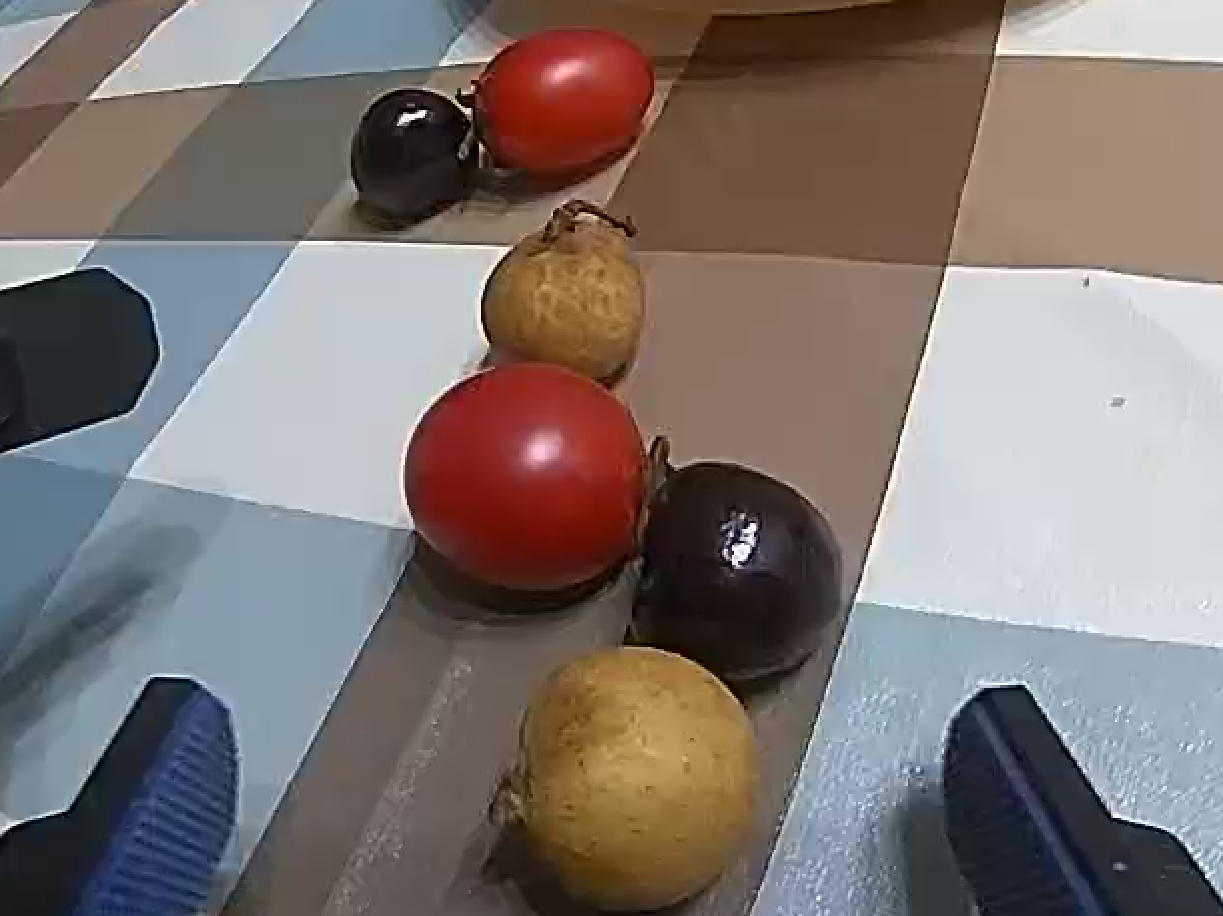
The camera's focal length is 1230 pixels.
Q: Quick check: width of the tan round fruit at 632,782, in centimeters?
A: 2.5cm
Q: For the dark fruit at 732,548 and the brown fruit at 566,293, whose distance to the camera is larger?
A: The brown fruit
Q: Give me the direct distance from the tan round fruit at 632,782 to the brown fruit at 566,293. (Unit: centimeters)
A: 8.2cm
